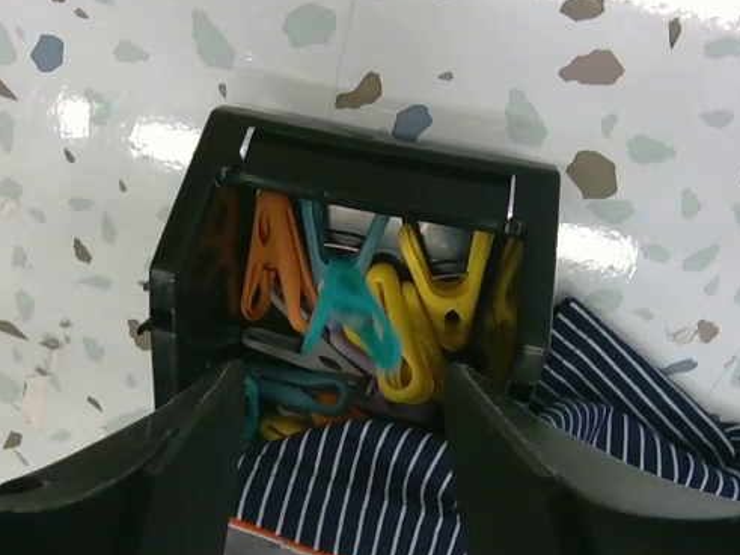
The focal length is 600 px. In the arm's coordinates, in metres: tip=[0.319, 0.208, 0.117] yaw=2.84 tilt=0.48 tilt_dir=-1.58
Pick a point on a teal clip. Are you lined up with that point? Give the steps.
Teal clip: pixel (347, 303)
Where the gripper would land: (380, 251)
Gap right in the picture ≈ -0.012 m
Gap up in the picture ≈ -0.019 m
Picture right, in the arm's axes = (cos(yaw), sin(yaw)) = (cos(2.84), sin(2.84)) = (-0.955, 0.297)
Picture up, in the arm's axes = (-sin(yaw), cos(yaw)) = (-0.297, -0.955)
Move = gap right × picture right + gap up × picture up = -0.012 × (-0.955, 0.297) + (-0.019) × (-0.297, -0.955) = (0.017, 0.015) m
Target = tip + move = (0.319, 0.208) + (0.017, 0.015) = (0.336, 0.223) m
Length of the move = √(0.017² + 0.015²) = 0.023 m
Lined up (within 0.02 m)? 0.023 ≥ 0.02, so no
